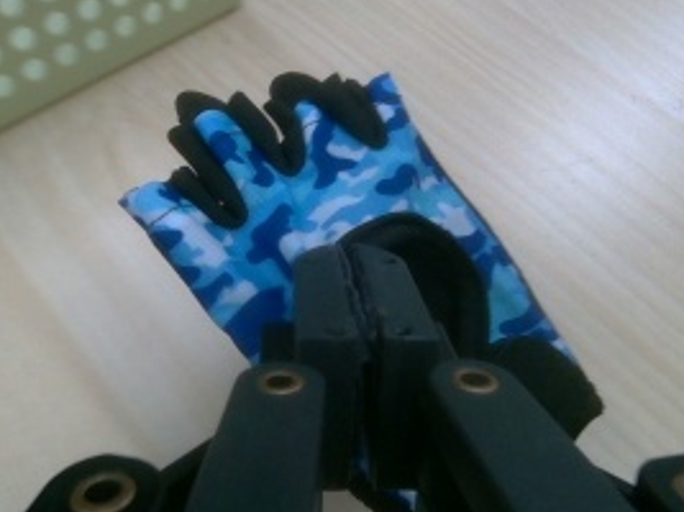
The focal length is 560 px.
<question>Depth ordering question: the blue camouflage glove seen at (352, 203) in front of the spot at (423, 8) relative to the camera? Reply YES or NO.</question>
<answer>YES</answer>
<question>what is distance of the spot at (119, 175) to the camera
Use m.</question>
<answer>0.224m</answer>
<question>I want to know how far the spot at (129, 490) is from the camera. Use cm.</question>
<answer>5.5cm</answer>
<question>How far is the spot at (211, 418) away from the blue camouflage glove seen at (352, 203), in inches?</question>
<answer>3.6in</answer>
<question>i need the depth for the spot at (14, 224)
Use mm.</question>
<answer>205mm</answer>
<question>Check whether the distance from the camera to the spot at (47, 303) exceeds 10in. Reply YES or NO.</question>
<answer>NO</answer>
